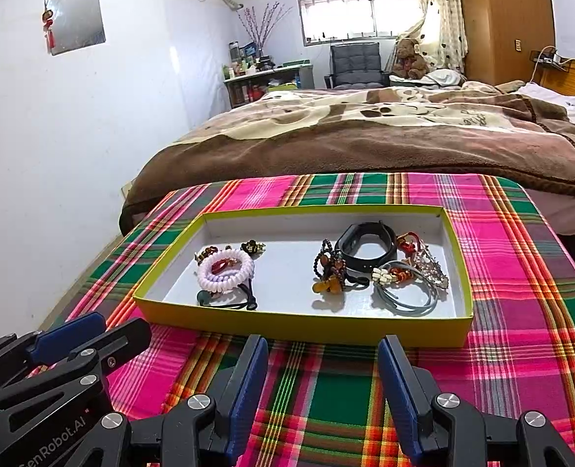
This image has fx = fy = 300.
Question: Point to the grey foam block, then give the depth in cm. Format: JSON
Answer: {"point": null, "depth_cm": null}

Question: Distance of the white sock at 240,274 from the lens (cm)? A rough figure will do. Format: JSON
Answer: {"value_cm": null}

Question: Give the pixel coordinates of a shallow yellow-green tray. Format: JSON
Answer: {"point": [302, 328]}

